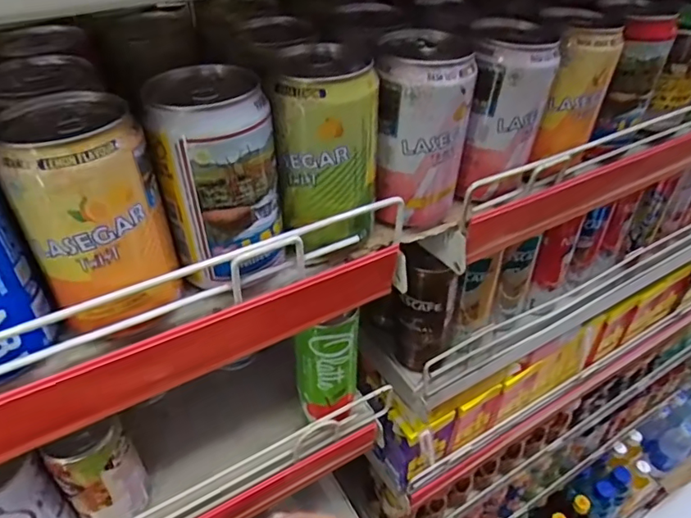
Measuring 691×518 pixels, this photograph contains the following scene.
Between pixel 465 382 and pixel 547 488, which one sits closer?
pixel 465 382

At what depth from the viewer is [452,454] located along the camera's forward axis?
632 mm

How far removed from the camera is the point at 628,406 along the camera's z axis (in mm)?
1069

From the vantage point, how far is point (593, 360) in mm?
731

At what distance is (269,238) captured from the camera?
28.8 cm

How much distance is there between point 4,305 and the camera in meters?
0.237

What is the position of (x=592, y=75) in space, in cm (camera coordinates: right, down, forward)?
(16.6, -12.3, 35.1)

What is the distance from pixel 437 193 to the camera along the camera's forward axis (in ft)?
1.121

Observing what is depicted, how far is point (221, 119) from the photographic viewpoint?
9.89 inches

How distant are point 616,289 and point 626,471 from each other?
0.751 meters

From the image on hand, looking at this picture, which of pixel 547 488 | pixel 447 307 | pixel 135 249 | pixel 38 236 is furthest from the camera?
pixel 547 488

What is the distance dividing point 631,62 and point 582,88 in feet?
0.184

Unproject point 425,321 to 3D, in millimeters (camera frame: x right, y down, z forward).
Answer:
(71, 56, 467)

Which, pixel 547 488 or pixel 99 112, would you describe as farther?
pixel 547 488

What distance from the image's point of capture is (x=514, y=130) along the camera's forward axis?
34.3 cm

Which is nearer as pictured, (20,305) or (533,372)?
(20,305)

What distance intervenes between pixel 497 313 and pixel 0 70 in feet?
1.544

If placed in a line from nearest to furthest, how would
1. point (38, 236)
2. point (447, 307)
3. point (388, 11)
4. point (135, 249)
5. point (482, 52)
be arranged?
1. point (38, 236)
2. point (135, 249)
3. point (482, 52)
4. point (388, 11)
5. point (447, 307)

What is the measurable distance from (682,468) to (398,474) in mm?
1144

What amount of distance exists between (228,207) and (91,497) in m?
0.247

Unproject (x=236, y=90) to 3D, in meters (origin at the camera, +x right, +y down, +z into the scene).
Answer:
(-0.054, -0.083, 0.258)

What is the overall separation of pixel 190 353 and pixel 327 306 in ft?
0.445

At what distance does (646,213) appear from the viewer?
586 millimetres
